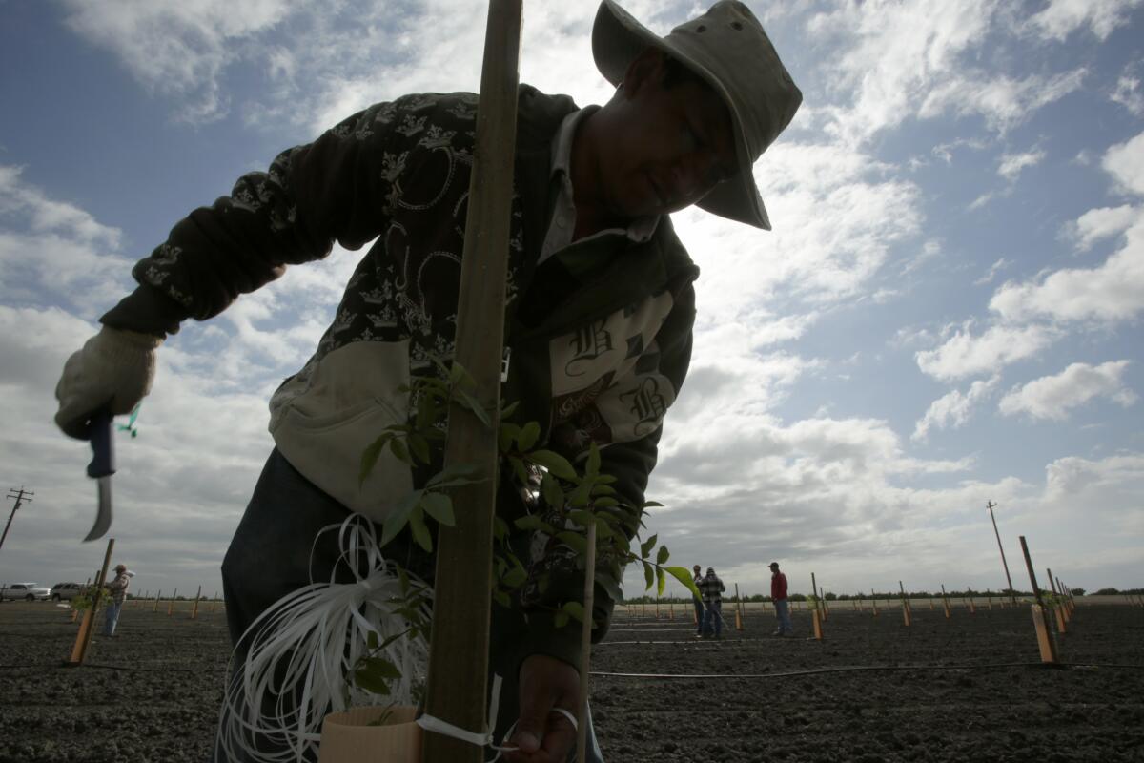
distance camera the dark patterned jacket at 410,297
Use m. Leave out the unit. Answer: 0.943
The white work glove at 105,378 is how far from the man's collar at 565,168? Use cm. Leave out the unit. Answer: 64.4
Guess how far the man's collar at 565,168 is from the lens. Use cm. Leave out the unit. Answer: 103.6
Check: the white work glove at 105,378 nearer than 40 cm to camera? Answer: No.
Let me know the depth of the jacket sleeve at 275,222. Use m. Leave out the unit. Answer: 1.053
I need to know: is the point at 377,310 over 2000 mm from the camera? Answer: No.
